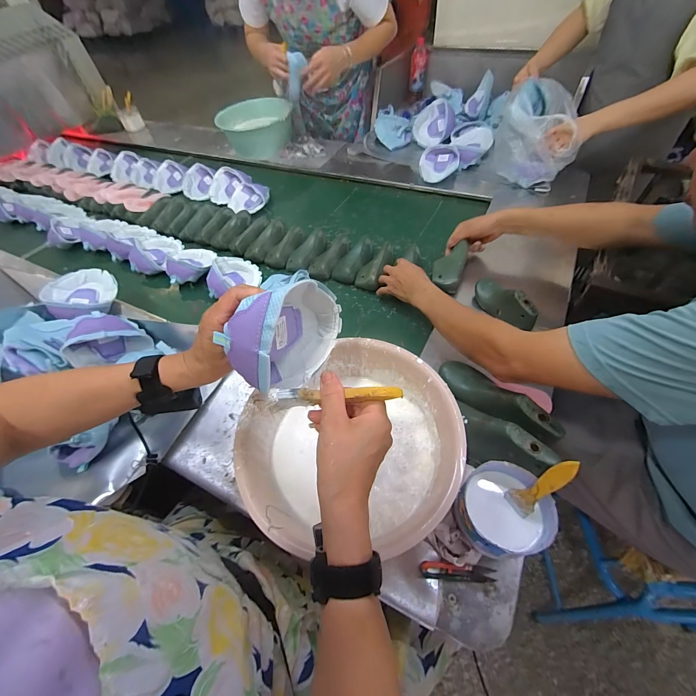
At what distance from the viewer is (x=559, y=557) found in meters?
1.036

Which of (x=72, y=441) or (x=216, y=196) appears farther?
(x=216, y=196)

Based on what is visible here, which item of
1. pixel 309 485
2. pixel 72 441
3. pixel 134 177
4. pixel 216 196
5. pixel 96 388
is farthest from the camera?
pixel 134 177

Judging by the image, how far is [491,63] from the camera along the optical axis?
1.219 m

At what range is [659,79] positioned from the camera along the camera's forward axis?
80.7 cm

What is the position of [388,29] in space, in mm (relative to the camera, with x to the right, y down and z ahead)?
(137, -1077, 1069)

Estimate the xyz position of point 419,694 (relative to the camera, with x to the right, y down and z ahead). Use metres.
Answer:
(0.099, 0.478, 0.435)

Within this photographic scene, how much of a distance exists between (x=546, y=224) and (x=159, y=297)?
3.236 feet

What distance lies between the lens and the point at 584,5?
0.956 meters

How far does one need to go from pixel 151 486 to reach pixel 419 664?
1.767 feet

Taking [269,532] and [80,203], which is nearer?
[269,532]

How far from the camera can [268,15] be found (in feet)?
3.547

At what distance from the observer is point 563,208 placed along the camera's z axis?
681 millimetres

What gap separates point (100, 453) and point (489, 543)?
2.014 ft

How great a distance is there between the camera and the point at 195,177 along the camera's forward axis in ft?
3.934

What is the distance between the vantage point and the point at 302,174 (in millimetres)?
1249

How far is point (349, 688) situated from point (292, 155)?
60.80 inches

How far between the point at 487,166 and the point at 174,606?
1269 millimetres

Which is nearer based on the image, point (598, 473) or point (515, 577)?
point (515, 577)

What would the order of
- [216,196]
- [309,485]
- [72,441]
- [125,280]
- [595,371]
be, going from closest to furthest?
[595,371], [309,485], [72,441], [125,280], [216,196]

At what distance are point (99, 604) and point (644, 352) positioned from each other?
0.520 meters

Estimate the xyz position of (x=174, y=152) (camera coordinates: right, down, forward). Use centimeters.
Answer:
(-80.9, -91.1, 146.8)

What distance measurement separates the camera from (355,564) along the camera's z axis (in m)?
0.247
